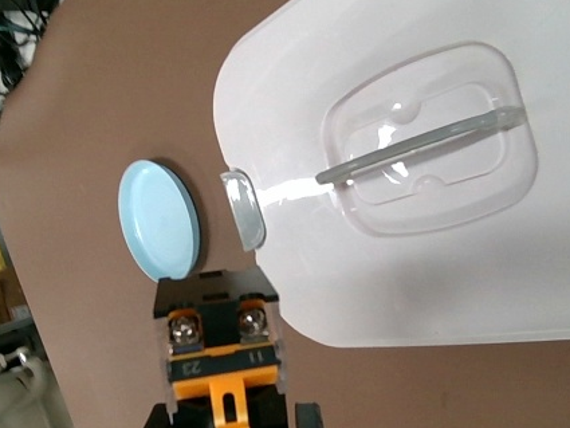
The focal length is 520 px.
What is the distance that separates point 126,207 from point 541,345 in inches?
23.72

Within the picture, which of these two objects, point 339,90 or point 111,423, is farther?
point 111,423

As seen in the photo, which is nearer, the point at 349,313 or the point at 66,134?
the point at 349,313

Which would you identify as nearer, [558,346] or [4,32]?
[558,346]

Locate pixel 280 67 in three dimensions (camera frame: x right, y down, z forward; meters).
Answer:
(-0.003, -0.100, 0.361)

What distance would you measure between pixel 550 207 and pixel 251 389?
20.5cm

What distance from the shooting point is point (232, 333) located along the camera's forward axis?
12.2 centimetres

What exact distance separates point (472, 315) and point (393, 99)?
0.136m

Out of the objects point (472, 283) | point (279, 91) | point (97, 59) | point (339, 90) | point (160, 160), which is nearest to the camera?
point (472, 283)

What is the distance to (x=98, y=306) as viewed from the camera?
98.6cm

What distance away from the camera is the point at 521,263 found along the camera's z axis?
281mm

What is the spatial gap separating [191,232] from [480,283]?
1.572 feet

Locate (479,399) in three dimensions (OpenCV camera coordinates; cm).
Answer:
(18.2, 17.4, 48.1)

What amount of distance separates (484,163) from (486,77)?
0.044 metres

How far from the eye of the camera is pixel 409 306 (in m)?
0.334

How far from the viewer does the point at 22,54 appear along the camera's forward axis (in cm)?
97.9

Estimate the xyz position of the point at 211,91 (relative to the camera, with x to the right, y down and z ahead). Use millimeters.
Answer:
(-91, -149, 641)

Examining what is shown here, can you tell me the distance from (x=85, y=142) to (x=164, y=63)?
27.2 cm

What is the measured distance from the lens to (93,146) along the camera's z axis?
0.862 metres

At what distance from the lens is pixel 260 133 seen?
1.263 feet

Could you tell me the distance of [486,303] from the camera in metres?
0.299

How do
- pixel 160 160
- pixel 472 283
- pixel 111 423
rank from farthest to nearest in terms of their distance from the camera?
pixel 111 423 → pixel 160 160 → pixel 472 283

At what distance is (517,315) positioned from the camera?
0.288m
